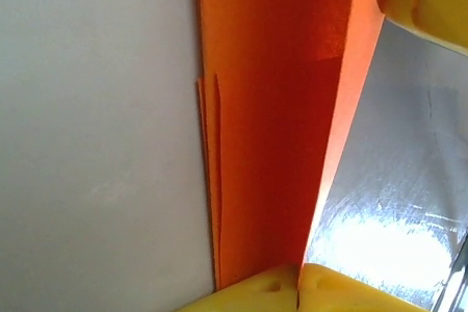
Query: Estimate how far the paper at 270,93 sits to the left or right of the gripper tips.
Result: Left by 0.6 centimetres
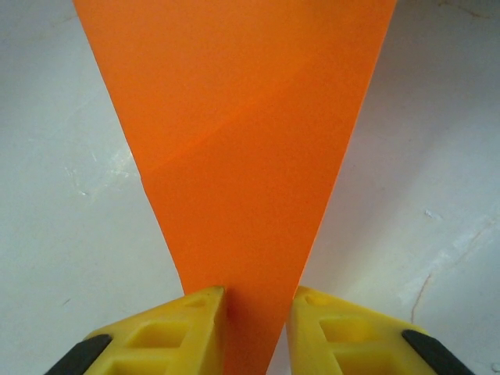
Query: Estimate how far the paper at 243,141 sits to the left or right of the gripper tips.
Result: Left by 0.4 centimetres
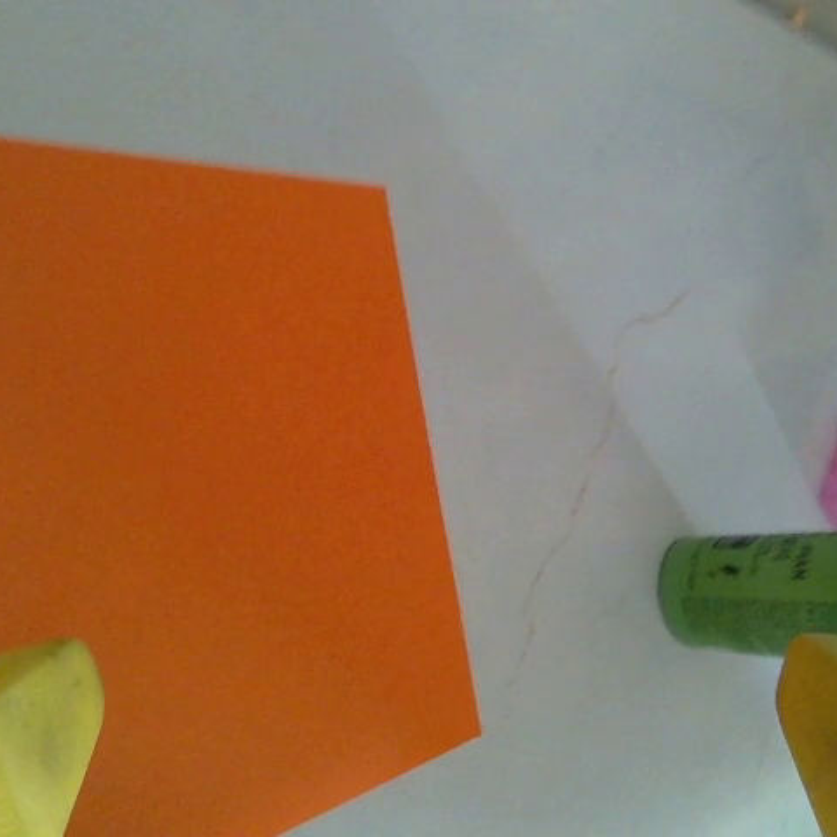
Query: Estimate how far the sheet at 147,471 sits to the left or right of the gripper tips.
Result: Left by 7.8 centimetres
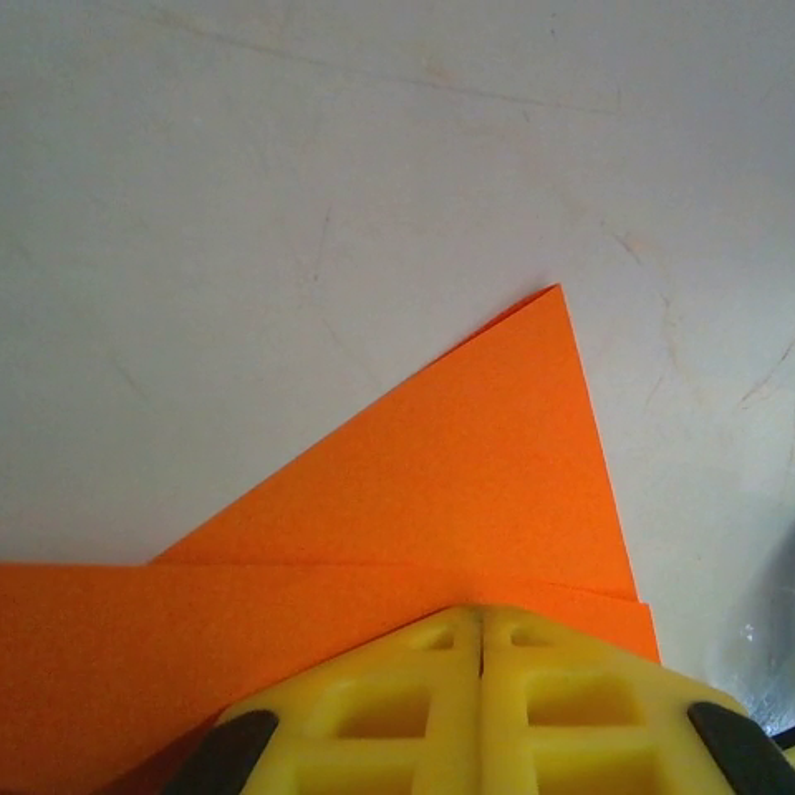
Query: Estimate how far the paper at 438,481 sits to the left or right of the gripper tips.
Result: Left by 0.6 centimetres
